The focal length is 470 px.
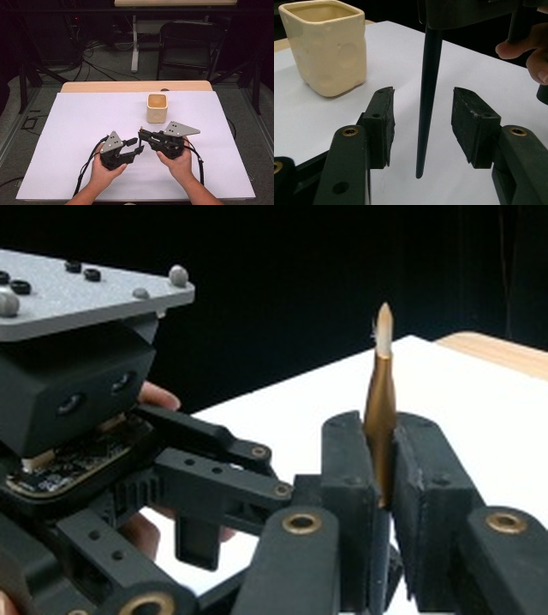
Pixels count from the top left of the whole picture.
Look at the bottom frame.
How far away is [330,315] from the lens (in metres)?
1.480

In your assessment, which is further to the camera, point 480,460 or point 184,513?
point 480,460

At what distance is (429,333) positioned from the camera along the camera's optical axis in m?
1.642

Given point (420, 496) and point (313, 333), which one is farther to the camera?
point (313, 333)

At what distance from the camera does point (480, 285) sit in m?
1.444

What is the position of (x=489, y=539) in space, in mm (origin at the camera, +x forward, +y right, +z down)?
(62, 31, 18)

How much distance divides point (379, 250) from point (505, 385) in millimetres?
1166

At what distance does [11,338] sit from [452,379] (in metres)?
0.457

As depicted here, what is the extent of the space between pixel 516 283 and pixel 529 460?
136.5 cm

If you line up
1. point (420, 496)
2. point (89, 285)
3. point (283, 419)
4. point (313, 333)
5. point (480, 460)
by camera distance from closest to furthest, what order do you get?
point (420, 496) → point (89, 285) → point (480, 460) → point (283, 419) → point (313, 333)

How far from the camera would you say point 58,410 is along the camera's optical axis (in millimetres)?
146

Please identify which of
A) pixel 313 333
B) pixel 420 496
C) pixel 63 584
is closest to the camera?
pixel 420 496

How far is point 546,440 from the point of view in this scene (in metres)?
0.363

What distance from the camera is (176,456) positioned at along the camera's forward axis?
0.170 meters

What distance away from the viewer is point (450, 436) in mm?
399

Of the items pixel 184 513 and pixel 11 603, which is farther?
pixel 184 513

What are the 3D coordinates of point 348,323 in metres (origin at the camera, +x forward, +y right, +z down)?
(1.525, 0.248, -0.286)

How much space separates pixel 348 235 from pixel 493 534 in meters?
1.483

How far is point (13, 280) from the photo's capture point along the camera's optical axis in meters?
0.140

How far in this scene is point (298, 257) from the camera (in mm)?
1357

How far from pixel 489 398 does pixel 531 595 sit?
43.6 cm

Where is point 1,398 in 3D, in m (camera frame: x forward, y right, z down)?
(0.138, -0.074, -0.003)

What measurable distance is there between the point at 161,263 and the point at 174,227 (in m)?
0.091
